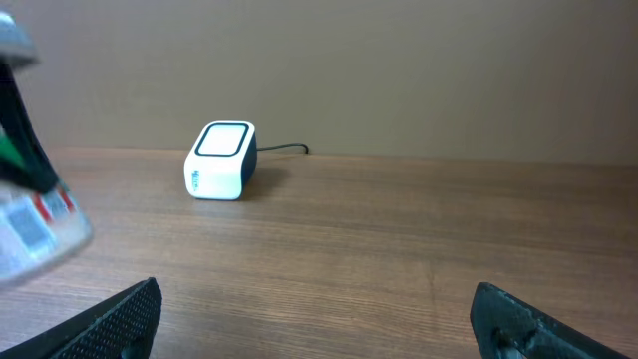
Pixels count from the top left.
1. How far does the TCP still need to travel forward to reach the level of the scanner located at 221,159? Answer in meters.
Roughly 0.37 meters.
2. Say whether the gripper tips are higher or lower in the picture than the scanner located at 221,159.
The gripper tips are lower in the picture.
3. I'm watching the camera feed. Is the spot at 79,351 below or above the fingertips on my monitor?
The spot at 79,351 appears below the fingertips in the frame.
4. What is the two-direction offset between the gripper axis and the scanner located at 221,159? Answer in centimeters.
In gripper coordinates, pointing the fingers straight at the scanner located at 221,159 calls for a shift of 14 centimeters to the left and 10 centimeters down.
